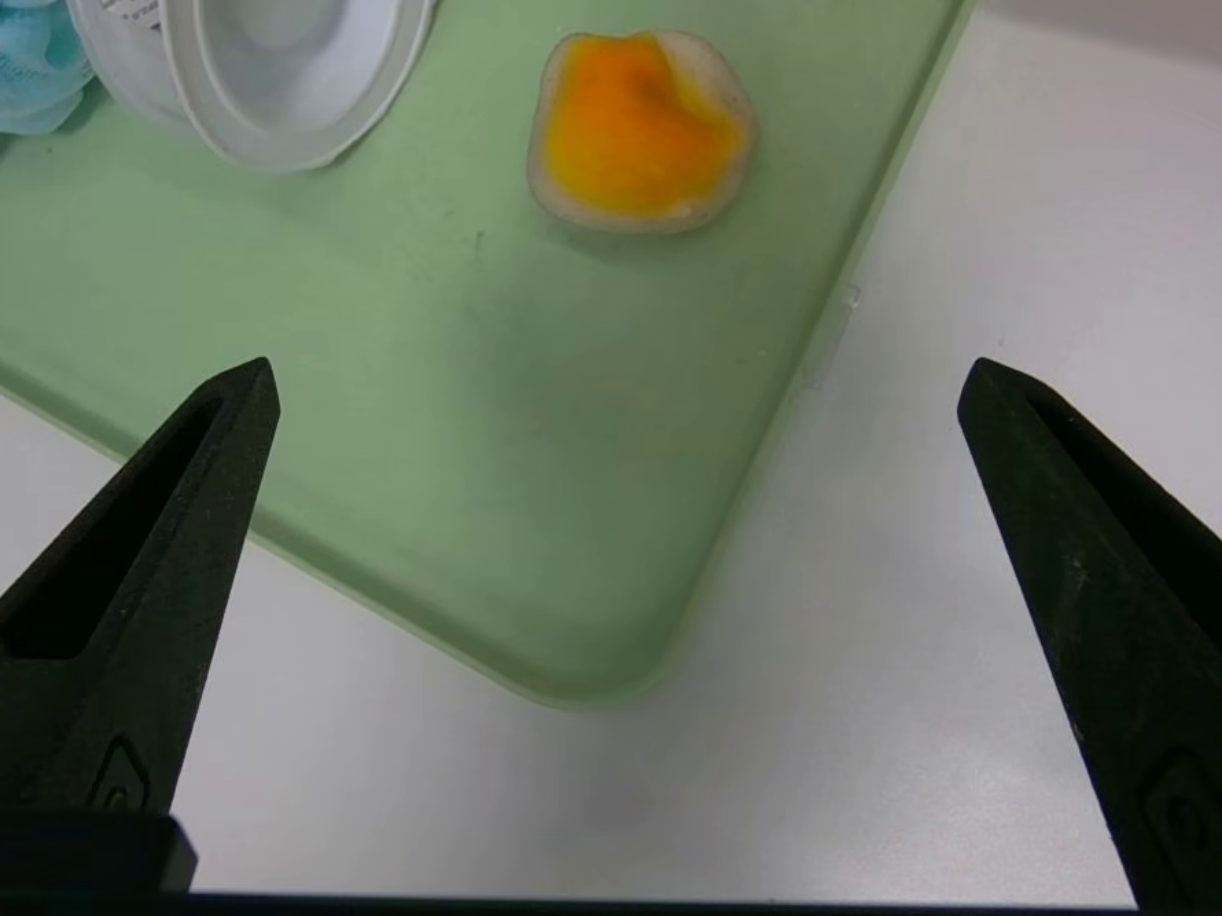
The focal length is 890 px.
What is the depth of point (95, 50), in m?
0.230
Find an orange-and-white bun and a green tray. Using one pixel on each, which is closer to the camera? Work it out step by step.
Orange-and-white bun: at (644, 131), depth: about 22.7 cm
Green tray: at (540, 368), depth: about 26.7 cm
Compare the depths: 22.7 < 26.7
Answer: orange-and-white bun
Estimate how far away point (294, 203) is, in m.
0.301
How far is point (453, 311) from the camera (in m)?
0.278
